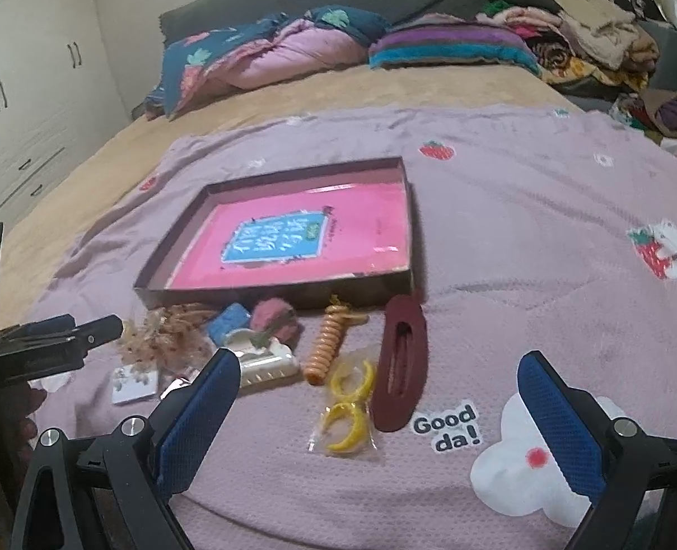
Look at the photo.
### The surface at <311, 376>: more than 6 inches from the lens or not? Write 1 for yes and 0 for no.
1

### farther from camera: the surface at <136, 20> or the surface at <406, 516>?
The surface at <136, 20>

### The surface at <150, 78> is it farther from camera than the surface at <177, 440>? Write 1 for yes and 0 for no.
1

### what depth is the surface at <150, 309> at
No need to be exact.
14 inches

